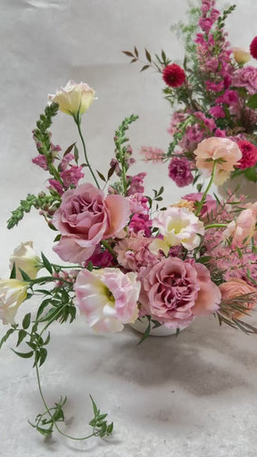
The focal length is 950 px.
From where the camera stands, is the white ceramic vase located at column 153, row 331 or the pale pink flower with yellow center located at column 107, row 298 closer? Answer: The white ceramic vase located at column 153, row 331 and the pale pink flower with yellow center located at column 107, row 298 differ in depth, and the closer of them is the pale pink flower with yellow center.
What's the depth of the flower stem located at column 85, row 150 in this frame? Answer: The camera sees the flower stem located at column 85, row 150 at a depth of 1091 millimeters.
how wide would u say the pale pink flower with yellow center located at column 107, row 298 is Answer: The true width of the pale pink flower with yellow center located at column 107, row 298 is 76 millimeters.
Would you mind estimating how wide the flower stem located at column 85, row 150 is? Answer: The true width of the flower stem located at column 85, row 150 is 3 millimeters.
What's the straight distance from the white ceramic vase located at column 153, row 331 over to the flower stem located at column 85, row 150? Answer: Measured point to point, the white ceramic vase located at column 153, row 331 and the flower stem located at column 85, row 150 are 269 millimeters apart.
